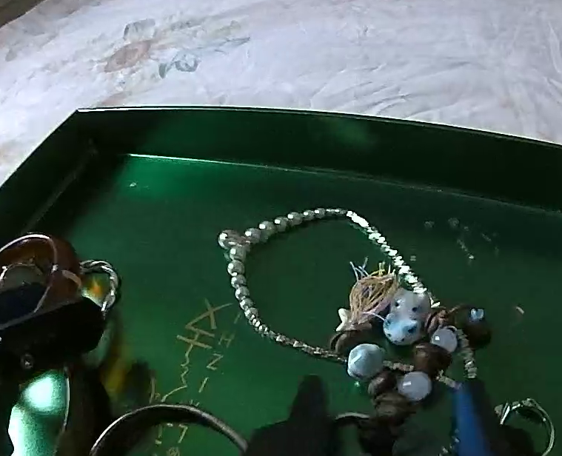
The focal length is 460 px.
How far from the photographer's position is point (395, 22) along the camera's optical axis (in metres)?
0.321

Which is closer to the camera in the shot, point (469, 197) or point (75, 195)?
point (469, 197)

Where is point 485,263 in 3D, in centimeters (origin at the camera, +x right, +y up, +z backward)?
(7.3, -1.2, -15.2)

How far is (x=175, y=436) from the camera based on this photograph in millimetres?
135

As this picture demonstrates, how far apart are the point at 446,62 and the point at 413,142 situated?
0.396 ft

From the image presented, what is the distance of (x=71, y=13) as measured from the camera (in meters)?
0.757

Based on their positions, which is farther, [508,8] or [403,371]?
[508,8]

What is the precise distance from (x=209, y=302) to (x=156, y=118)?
112 millimetres

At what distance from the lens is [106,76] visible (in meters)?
0.375

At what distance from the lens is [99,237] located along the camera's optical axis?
0.704 ft

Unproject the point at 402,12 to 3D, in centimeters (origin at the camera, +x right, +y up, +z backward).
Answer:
(9.0, 18.0, -33.8)

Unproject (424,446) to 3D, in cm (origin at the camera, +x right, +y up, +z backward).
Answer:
(3.8, -6.1, -11.3)

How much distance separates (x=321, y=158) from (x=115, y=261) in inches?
4.08

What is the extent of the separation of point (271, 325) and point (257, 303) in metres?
0.012

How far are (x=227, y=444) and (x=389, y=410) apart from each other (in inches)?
2.05

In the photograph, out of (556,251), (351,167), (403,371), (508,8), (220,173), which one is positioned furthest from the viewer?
(508,8)

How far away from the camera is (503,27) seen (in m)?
0.292

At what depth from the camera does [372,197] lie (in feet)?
0.612

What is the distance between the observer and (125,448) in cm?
13.5

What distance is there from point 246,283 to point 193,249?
34mm

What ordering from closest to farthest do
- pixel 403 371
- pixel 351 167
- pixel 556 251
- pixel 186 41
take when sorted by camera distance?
pixel 403 371
pixel 556 251
pixel 351 167
pixel 186 41

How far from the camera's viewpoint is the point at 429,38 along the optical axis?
0.288 metres

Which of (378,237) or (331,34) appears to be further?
(331,34)
